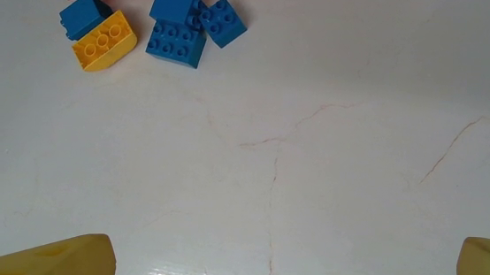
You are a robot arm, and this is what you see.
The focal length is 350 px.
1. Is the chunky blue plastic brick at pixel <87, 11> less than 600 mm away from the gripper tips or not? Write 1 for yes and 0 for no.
1
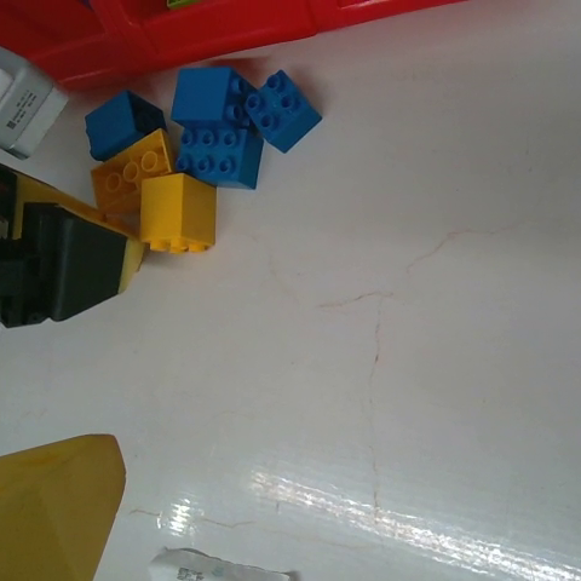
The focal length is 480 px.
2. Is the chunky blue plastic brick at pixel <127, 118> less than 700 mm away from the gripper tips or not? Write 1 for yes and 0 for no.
1
